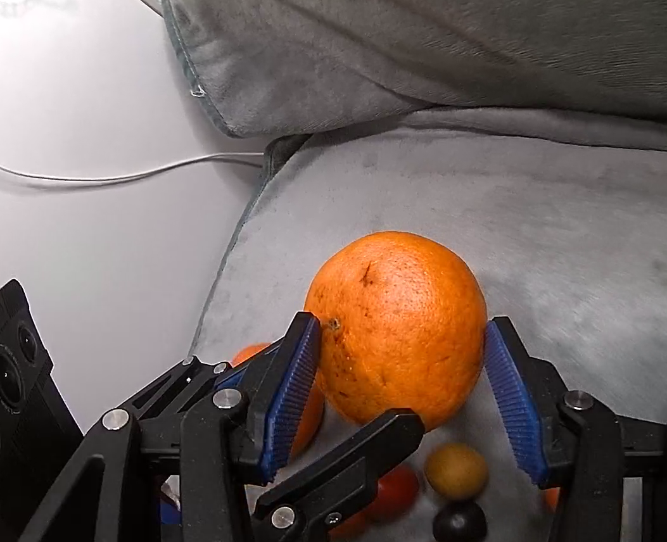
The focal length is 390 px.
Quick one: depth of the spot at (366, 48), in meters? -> About 0.205 meters.
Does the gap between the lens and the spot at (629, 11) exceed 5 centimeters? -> Yes
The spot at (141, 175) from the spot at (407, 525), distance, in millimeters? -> About 334 millimeters.
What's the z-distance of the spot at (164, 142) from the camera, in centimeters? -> Approximately 32.4 centimeters.
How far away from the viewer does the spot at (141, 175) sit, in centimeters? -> Roughly 31.8 centimeters.
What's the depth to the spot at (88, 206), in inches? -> It's roughly 11.6 inches from the lens.
